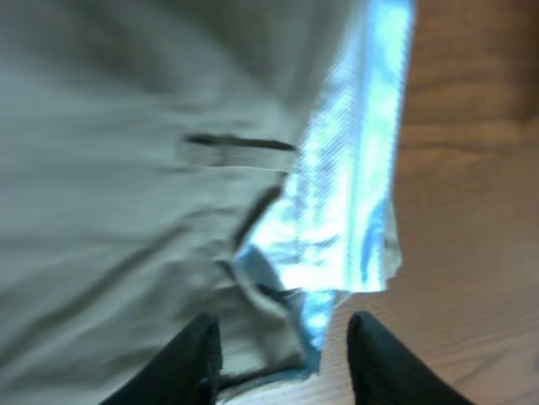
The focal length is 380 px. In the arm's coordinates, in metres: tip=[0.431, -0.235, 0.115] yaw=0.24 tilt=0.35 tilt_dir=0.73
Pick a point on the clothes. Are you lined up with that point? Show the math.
Clothes: pixel (65, 163)
Where the gripper would land: (217, 198)
Error right in the picture ≈ -0.071 m
Error up in the picture ≈ 0.024 m
Picture right, in the arm's axes = (cos(yaw), sin(yaw)) = (cos(0.24), sin(0.24)) = (0.971, 0.238)
Picture up, in the arm's axes = (-sin(yaw), cos(yaw)) = (-0.238, 0.971)
Move = error right × picture right + error up × picture up = -0.071 × (0.971, 0.238) + 0.024 × (-0.238, 0.971) = (-0.075, 0.006) m
New position = tip + move = (0.431, -0.235) + (-0.075, 0.006) = (0.356, -0.229) m
Length of the move = √((-0.075)² + 0.006²) = 0.075 m
Lined up (within 0.02 m)? 0.075 ≥ 0.02, so no
